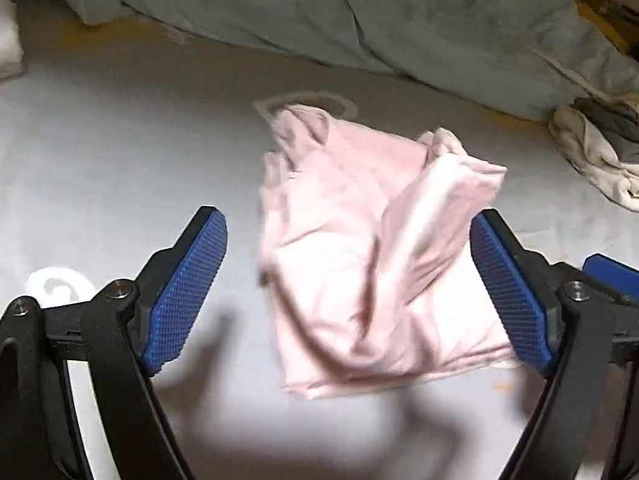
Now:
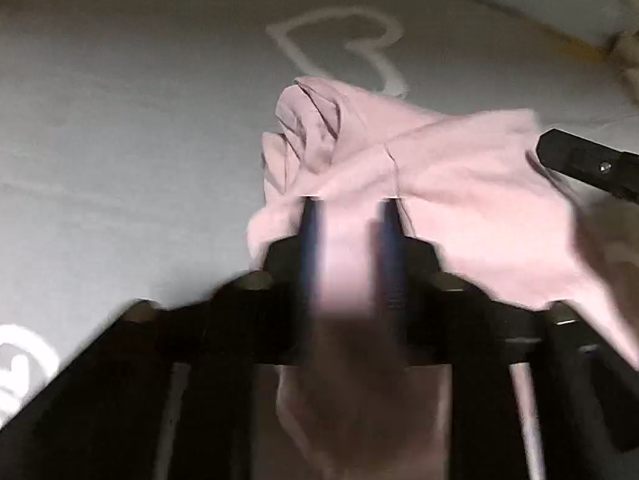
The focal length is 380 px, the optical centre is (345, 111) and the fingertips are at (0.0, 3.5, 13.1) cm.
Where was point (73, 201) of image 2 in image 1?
[116, 196]
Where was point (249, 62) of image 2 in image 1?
[244, 125]
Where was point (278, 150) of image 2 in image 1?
[272, 163]
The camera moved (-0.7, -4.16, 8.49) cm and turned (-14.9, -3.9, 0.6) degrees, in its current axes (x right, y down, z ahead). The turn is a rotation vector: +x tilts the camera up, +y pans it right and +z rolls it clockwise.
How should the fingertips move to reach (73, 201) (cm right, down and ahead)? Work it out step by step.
In image 1: (116, 196)
Lens distortion: noticeable, but triangulation still works here
Corrected for the turn = (116, 196) rotated by (14.9, 3.9, -0.6) degrees = (155, 97)
Shift in y = 97 - 201 = -104 px
Pixels from centre = 97 - 111 = -14 px
Depth = (focal length × move down - pixels from centre × move ahead) / shift = (380 × (-4.16) - (-14) × 8.49) / (-104) = (-1580.8 - (-118.86)) / (-104) = -1461.94 / (-104) = 14.1 cm
Right of the camera ≈ -12.8 cm
Down from the camera ≈ 4.2 cm
From the fingertips = (right, down, depth) - fingertips = (-12.8, 4.2, 14.1) - (0.0, 3.5, 13.1) = (-12.8, 0.7, 1.0) cm
Between the fingers? no
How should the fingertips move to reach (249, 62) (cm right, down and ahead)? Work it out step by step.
In image 1: (244, 125)
Lens distortion: small
Corrected for the turn = (244, 125) rotated by (14.9, 3.9, -0.6) degrees = (269, 26)
Shift in y = 26 - 62 = -36 px
Pixels from centre = 26 - 111 = -85 px
Depth = (focal length × move down - pixels from centre × move ahead) / shift = (380 × (-4.16) - (-85) × 8.49) / (-36) = (-1580.8 - (-721.65)) / (-36) = -859.15 / (-36) = 23.9 cm
Right of the camera ≈ -6.2 cm
Down from the camera ≈ -3.1 cm
From the fingertips = (right, down, depth) - fingertips = (-6.2, -3.1, 23.9) - (0.0, 3.5, 13.1) = (-6.2, -6.6, 10.8) cm
Between the fingers? no
